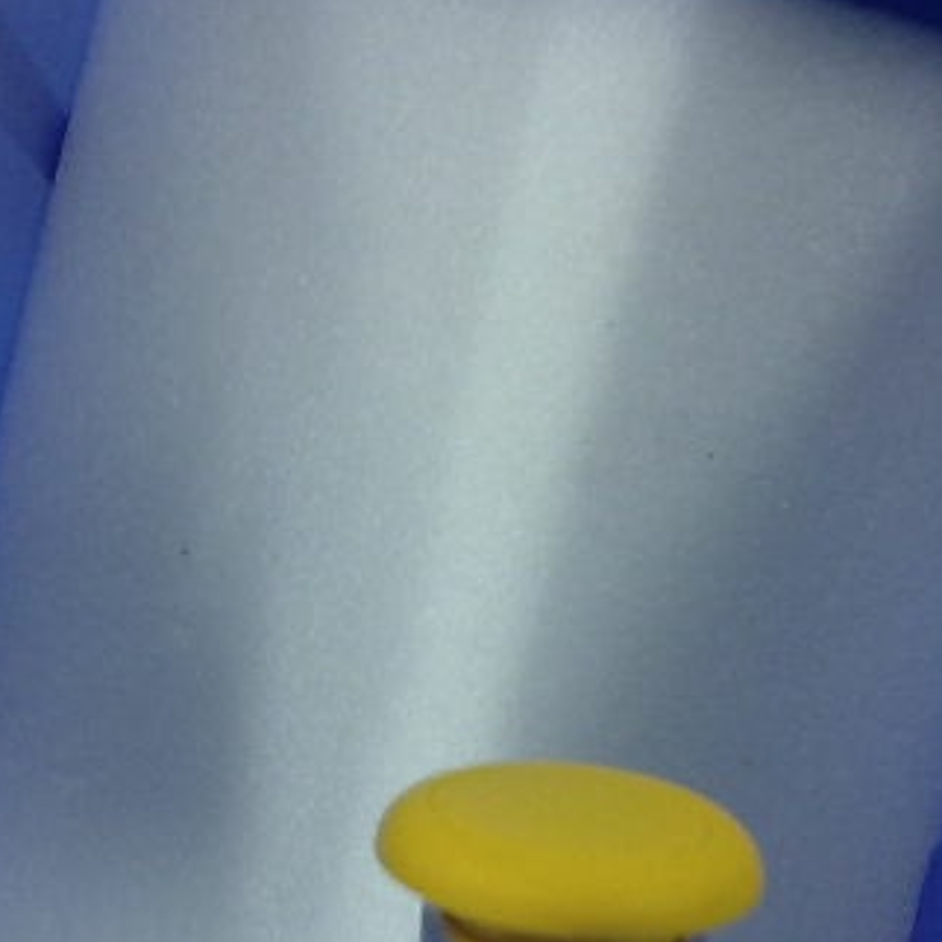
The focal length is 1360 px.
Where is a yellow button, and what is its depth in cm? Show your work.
Pixel: (579, 864)
Edges: (385, 864), (761, 864)
Size in pixels = 761 − 385 = 376 px
Actual size ≈ 4.1 cm
Distance = focal length × actual size ÷ size in pixels = 1360 × 4.1 ÷ 376 = 14.8 cm
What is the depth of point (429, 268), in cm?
23.0
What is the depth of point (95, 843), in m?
0.229
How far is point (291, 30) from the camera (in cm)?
22.7
